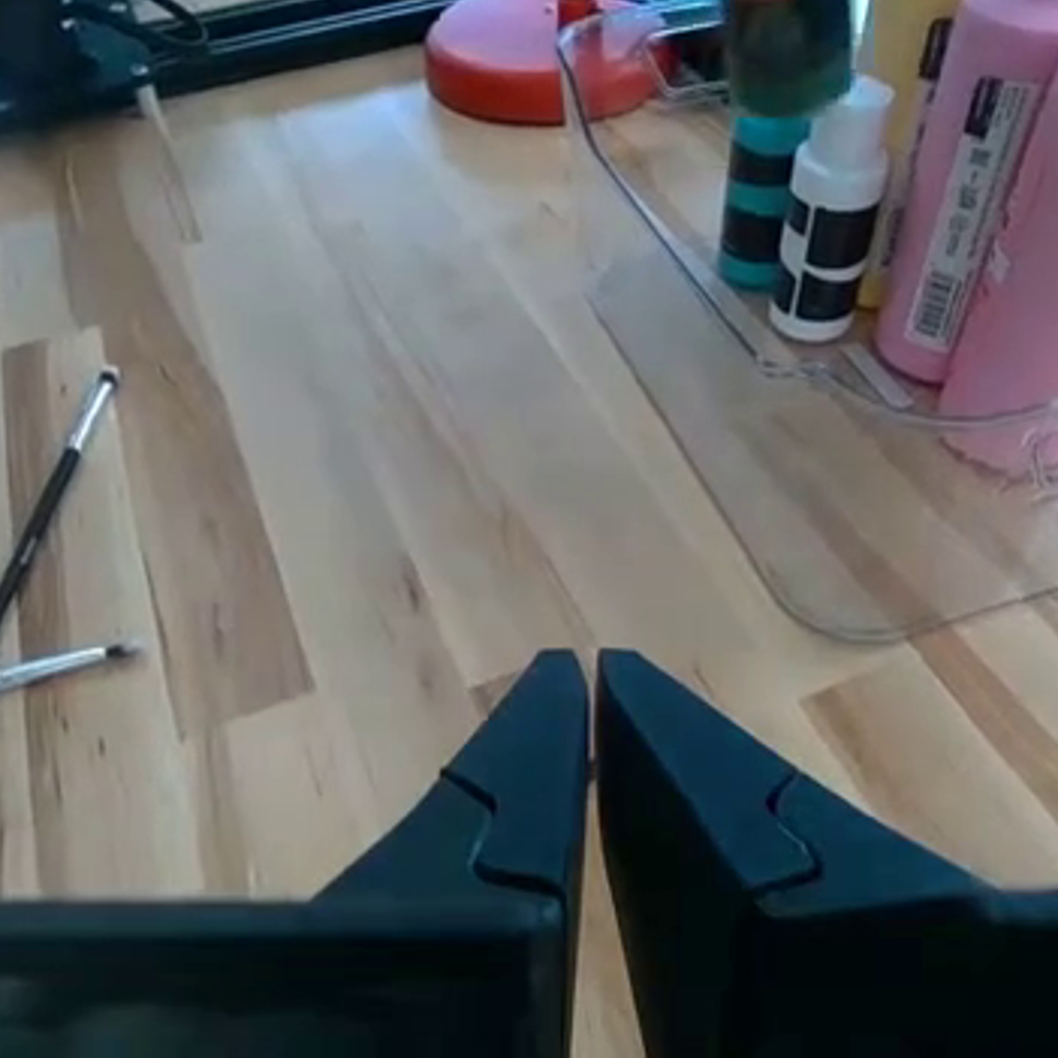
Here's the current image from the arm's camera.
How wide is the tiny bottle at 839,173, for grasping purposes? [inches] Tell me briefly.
The physical width of the tiny bottle at 839,173 comes out to 1.3 inches.

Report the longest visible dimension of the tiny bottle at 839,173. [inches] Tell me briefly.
Measured end to end, the tiny bottle at 839,173 is approximately 4.1 inches.

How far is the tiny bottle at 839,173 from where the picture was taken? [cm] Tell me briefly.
In camera coordinates, the tiny bottle at 839,173 has a depth of 35.7 centimeters.

